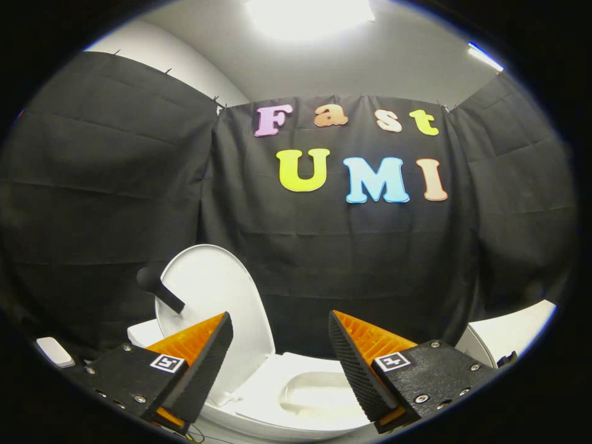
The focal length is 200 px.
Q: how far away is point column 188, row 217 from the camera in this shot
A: Point column 188, row 217 sits about 115.0 cm away.
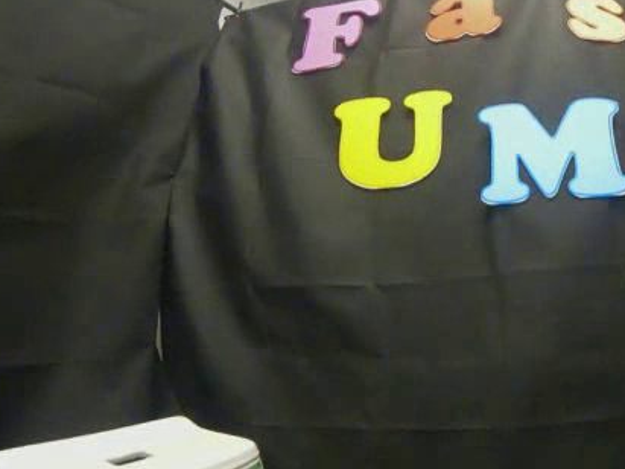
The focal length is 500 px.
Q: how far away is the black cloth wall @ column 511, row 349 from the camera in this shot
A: The black cloth wall @ column 511, row 349 sits about 99.2 cm away.
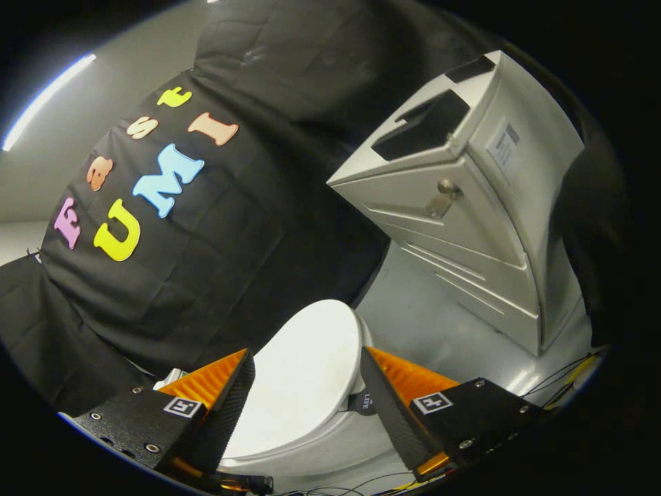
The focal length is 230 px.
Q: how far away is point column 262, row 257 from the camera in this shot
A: Point column 262, row 257 sits about 100.3 cm away.
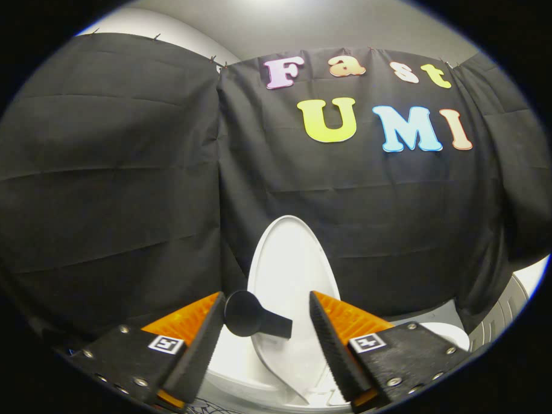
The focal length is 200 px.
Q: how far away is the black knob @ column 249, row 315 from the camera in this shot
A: The black knob @ column 249, row 315 sits about 14.2 cm away.
